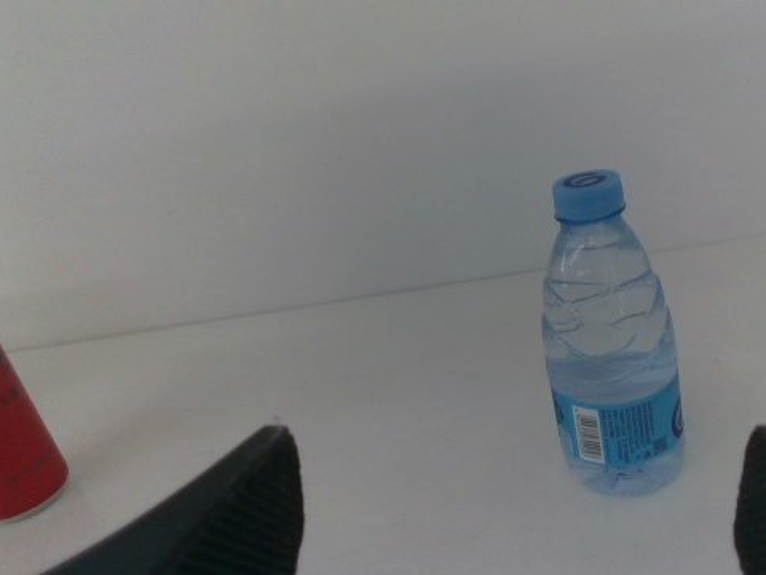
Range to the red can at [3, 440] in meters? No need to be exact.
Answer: 0.44
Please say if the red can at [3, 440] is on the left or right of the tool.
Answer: left
